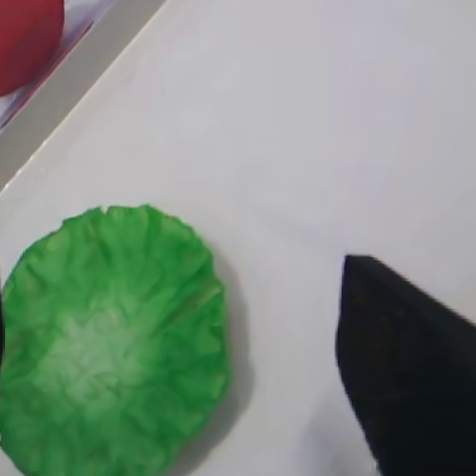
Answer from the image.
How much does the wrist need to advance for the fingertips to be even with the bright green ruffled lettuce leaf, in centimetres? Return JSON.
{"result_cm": 11.6}
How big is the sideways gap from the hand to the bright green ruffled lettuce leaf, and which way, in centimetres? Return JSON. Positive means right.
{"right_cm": -2.4}
